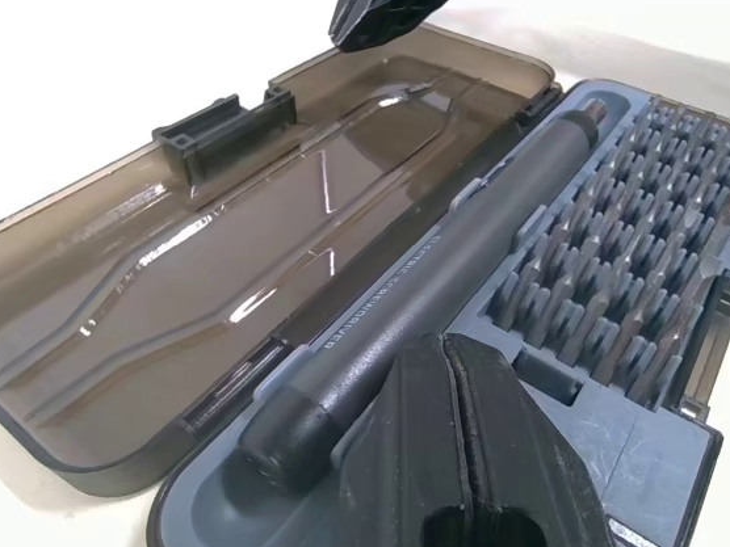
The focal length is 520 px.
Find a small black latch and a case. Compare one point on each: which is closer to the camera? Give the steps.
Small black latch: at (206, 141), depth ≈ 17.3 cm
Case: at (146, 301), depth ≈ 13.7 cm
Depths: 13.7 < 17.3
Closer: case
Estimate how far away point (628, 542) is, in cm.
8.6
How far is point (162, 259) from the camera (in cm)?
14.8
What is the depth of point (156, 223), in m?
0.158
